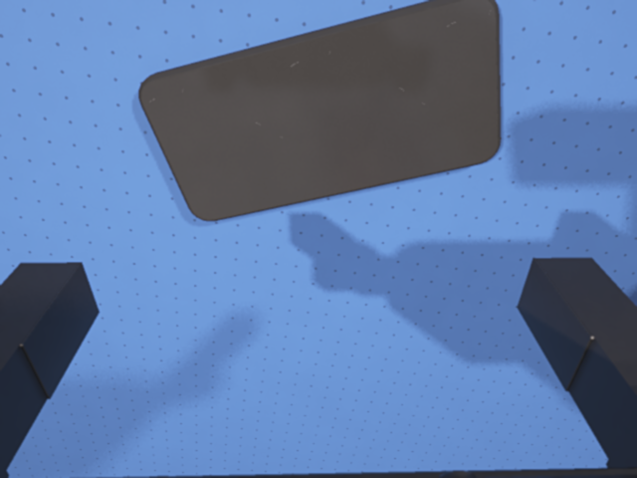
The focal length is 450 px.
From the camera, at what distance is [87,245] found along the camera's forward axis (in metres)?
0.230

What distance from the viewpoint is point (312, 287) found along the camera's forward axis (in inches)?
9.65

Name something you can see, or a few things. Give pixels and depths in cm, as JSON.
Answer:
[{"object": "phone", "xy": [331, 109], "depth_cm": 18.3}]

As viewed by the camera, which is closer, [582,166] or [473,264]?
[582,166]

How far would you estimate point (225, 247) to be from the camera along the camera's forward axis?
0.230 meters

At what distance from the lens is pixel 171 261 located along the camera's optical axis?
0.772 ft

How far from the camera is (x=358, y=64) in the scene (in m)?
0.173

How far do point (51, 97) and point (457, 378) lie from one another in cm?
27.0

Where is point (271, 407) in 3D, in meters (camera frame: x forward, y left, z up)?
(0.303, 0.032, -0.115)

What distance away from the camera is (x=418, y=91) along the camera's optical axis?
0.586 ft

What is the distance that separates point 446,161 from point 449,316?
10.2cm

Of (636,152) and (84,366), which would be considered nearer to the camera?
(636,152)

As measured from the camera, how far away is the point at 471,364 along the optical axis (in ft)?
0.919

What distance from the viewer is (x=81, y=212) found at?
0.219 metres

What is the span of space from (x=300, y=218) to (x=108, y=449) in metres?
0.246

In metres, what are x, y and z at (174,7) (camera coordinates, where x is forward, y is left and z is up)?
(0.169, 0.055, 0.088)

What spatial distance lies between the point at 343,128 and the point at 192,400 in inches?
8.39

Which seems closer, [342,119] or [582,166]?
[342,119]
